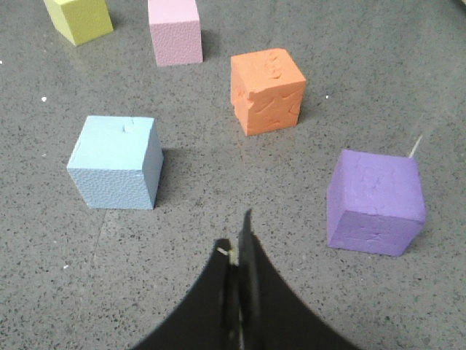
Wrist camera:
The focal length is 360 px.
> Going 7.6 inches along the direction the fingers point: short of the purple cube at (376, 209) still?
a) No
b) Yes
a) No
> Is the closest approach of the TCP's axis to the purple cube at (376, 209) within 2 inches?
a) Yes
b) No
b) No
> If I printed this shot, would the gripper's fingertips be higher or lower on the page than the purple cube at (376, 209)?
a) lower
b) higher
a) lower
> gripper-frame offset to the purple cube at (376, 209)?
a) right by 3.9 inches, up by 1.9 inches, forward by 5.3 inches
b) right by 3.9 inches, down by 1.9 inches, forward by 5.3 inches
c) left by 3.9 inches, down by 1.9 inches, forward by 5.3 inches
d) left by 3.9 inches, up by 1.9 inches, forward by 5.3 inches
b) right by 3.9 inches, down by 1.9 inches, forward by 5.3 inches
